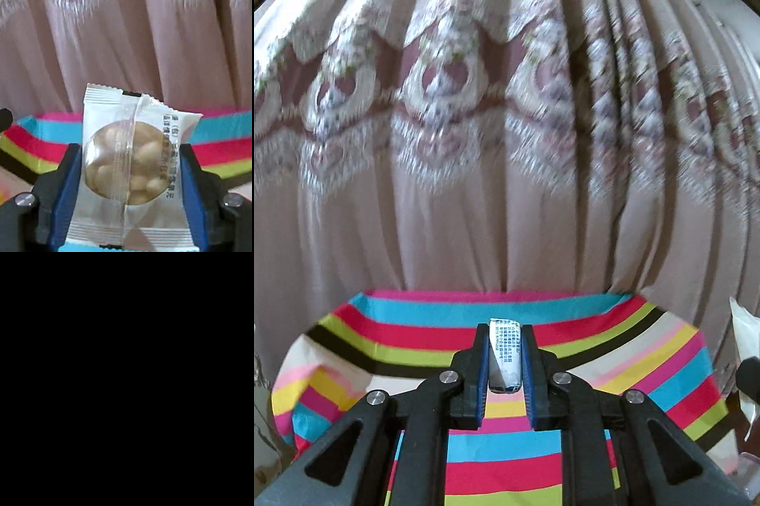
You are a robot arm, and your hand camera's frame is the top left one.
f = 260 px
[INFO] the spot at pixel (x=83, y=34) depth beyond the spot at pixel (x=198, y=7) (centimeters): 11.1
[INFO] d(the spot at pixel (x=198, y=7), the white peanut packet at (x=126, y=172)) (centimeters): 51.3
[INFO] the white peanut packet at (x=126, y=172) distance from viewpoint (centimeters): 11.2
[INFO] camera-nearest of the spot at pixel (x=53, y=163) and the spot at pixel (x=106, y=155): spot at pixel (x=106, y=155)
[INFO] the spot at pixel (x=166, y=218) camera distance (centimeters): 11.2
[INFO] the spot at pixel (x=163, y=210) z-depth (centimeters): 11.2
